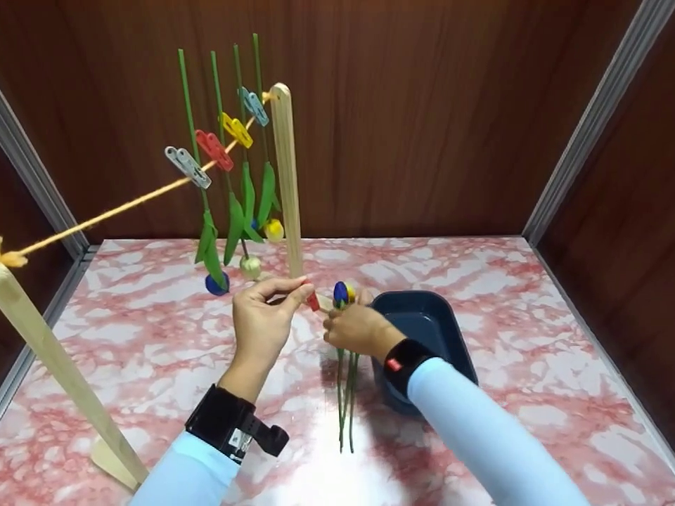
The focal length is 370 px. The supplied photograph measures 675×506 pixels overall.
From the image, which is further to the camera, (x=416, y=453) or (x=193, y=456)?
(x=416, y=453)

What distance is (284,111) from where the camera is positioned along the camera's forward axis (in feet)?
1.66

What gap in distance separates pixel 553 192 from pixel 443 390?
0.73 meters

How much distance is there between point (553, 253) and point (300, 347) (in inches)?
28.74

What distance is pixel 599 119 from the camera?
799mm

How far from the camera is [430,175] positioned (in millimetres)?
905

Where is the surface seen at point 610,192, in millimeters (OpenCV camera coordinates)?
(592, -130, 801)

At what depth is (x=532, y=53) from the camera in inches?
28.59

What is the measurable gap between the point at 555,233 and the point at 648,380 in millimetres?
397

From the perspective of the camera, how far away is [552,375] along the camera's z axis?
71.5cm

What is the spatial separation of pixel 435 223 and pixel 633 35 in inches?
21.30

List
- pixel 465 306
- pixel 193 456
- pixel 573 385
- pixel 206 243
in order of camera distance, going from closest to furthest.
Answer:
1. pixel 193 456
2. pixel 206 243
3. pixel 573 385
4. pixel 465 306

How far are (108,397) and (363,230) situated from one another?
672 millimetres

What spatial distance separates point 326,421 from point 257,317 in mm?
290

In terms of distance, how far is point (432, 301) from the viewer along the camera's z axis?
2.483ft

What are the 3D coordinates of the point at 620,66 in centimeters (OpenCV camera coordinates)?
(56.1, -37.0, 73.6)

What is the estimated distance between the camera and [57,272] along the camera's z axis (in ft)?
2.87

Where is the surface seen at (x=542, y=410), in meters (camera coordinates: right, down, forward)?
(0.370, 0.283, 0.663)

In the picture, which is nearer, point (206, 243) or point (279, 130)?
point (206, 243)

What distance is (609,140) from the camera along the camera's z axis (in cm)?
79.9

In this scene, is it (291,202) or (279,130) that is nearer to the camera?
(279,130)

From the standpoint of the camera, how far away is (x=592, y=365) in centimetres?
73.4

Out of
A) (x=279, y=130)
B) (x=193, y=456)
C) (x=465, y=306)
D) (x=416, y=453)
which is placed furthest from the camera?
(x=465, y=306)
